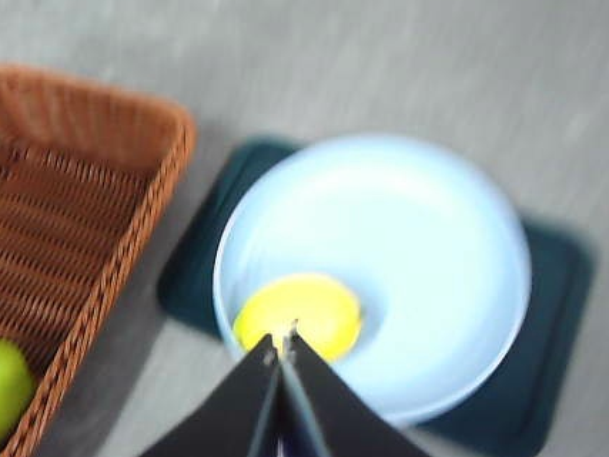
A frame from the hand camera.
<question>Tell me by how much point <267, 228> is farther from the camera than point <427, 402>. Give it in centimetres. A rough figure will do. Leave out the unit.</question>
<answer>7</answer>
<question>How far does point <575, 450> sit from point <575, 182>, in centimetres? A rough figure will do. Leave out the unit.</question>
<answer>18</answer>
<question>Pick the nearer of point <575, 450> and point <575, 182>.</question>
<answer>point <575, 450></answer>
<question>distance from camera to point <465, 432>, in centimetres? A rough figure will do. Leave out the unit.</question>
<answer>38</answer>
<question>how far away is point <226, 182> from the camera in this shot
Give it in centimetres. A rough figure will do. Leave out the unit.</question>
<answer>48</answer>
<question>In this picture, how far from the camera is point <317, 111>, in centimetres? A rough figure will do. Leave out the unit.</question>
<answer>51</answer>
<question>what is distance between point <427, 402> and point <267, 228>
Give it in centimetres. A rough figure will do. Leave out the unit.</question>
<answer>16</answer>
